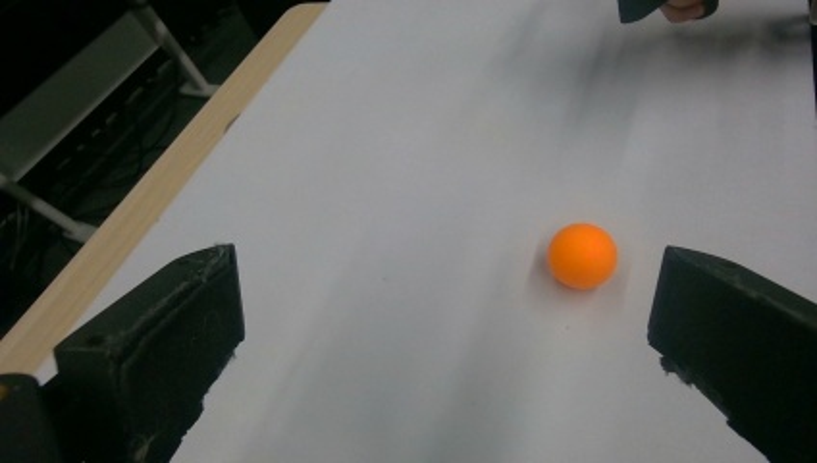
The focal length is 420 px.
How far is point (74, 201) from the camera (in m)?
1.614
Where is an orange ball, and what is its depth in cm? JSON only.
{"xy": [582, 255], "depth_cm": 24.2}
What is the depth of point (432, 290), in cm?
29.5
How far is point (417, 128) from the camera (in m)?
0.389
